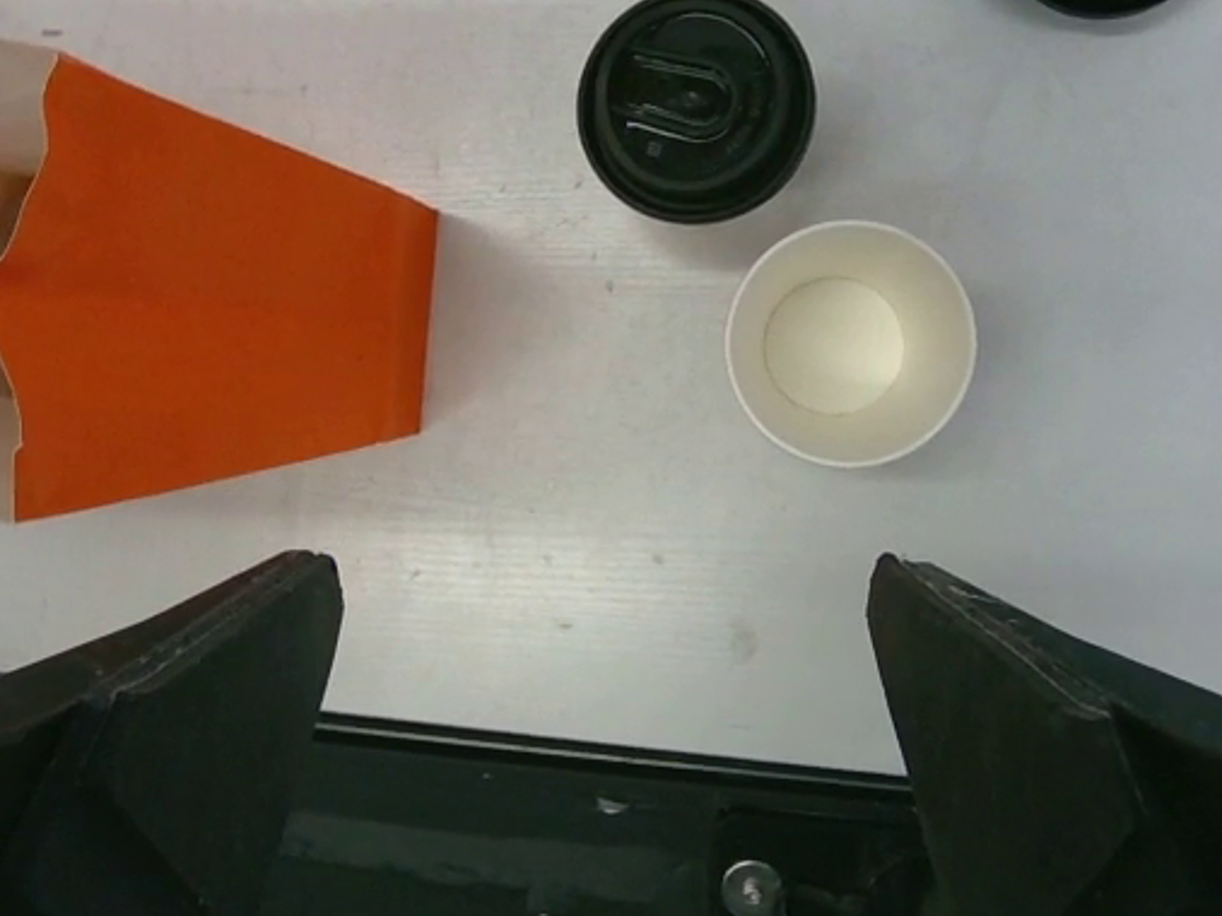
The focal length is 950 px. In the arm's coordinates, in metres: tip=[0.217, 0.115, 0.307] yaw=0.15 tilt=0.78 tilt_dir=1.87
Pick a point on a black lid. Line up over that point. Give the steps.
Black lid: at (695, 109)
Spot straight below the gripper: (687, 369)
Offset right in the image ≈ 0.006 m
Offset up in the image ≈ 0.102 m
Image right, in the arm's axes = (cos(yaw), sin(yaw)) = (cos(0.15), sin(0.15)) = (0.989, 0.149)
Image up, in the arm's axes = (-sin(yaw), cos(yaw)) = (-0.149, 0.989)
Move = offset right × image right + offset up × image up = 0.006 × (0.989, 0.149) + 0.102 × (-0.149, 0.989) = (-0.009, 0.102) m
New position = tip + move = (0.217, 0.115) + (-0.009, 0.102) = (0.208, 0.217) m
Distance to move = √((-0.009)² + 0.102²) = 0.102 m
Lined up before moving (within 0.02 m)? 0.102 ≥ 0.02, so no
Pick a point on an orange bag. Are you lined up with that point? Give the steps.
Orange bag: at (112, 297)
Spot straight below the gripper: (687, 369)
Offset right in the image ≈ -0.137 m
Offset up in the image ≈ 0.032 m
Image right, in the arm's axes = (cos(yaw), sin(yaw)) = (cos(0.15), sin(0.15)) = (0.989, 0.149)
Image up, in the arm's axes = (-sin(yaw), cos(yaw)) = (-0.149, 0.989)
Move = offset right × image right + offset up × image up = -0.137 × (0.989, 0.149) + 0.032 × (-0.149, 0.989) = (-0.140, 0.011) m
New position = tip + move = (0.217, 0.115) + (-0.140, 0.011) = (0.077, 0.126) m
Distance to move = √((-0.140)² + 0.011²) = 0.140 m
Lined up (within 0.02 m)? 0.140 ≥ 0.02, so no
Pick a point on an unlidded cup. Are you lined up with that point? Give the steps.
Unlidded cup: at (852, 333)
Spot straight below the gripper: (687, 369)
Offset right in the image ≈ 0.074 m
Offset up in the image ≈ 0.019 m
Image right, in the arm's axes = (cos(yaw), sin(yaw)) = (cos(0.15), sin(0.15)) = (0.989, 0.149)
Image up, in the arm's axes = (-sin(yaw), cos(yaw)) = (-0.149, 0.989)
Move = offset right × image right + offset up × image up = 0.074 × (0.989, 0.149) + 0.019 × (-0.149, 0.989) = (0.070, 0.030) m
New position = tip + move = (0.217, 0.115) + (0.070, 0.030) = (0.287, 0.145) m
Distance to move = √(0.070² + 0.030²) = 0.076 m
Lined up (within 0.02 m)? 0.076 ≥ 0.02, so no
